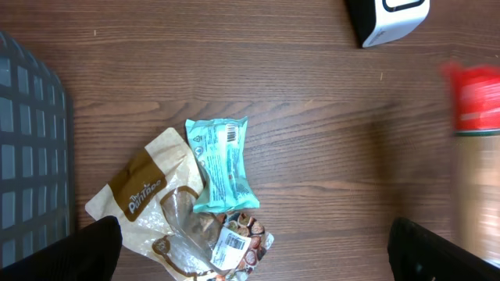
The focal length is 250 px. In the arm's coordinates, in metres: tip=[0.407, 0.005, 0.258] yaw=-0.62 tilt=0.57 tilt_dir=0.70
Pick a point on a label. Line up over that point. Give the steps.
Label: pixel (231, 247)
Spot straight below the gripper: (220, 184)
Error right in the image ≈ 0.013 m
Error up in the image ≈ -0.073 m
Image right, in the arm's axes = (cos(yaw), sin(yaw)) = (cos(-0.62), sin(-0.62)) = (0.814, -0.581)
Image up, in the arm's axes = (-sin(yaw), cos(yaw)) = (0.581, 0.814)
Move = error right × image right + error up × image up = 0.013 × (0.814, -0.581) + (-0.073) × (0.581, 0.814) = (-0.032, -0.067) m
Goal = tip + move = (0.407, 0.005) + (-0.032, -0.067) = (0.375, -0.062) m
Distance to move = √((-0.032)² + (-0.067)²) = 0.074 m
Lined up before the move (within 0.02 m)? 0.074 ≥ 0.02, so no
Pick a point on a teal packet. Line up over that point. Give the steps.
Teal packet: pixel (216, 136)
Spot straight below the gripper: (220, 184)
Error right in the image ≈ -0.008 m
Error up in the image ≈ 0.063 m
Image right, in the arm's axes = (cos(yaw), sin(yaw)) = (cos(-0.62), sin(-0.62)) = (0.814, -0.581)
Image up, in the arm's axes = (-sin(yaw), cos(yaw)) = (0.581, 0.814)
Move = error right × image right + error up × image up = -0.008 × (0.814, -0.581) + 0.063 × (0.581, 0.814) = (0.030, 0.056) m
Goal = tip + move = (0.407, 0.005) + (0.030, 0.056) = (0.437, 0.061) m
Distance to move = √(0.030² + 0.056²) = 0.064 m
Lined up before the move (within 0.02 m)? 0.064 ≥ 0.02, so no
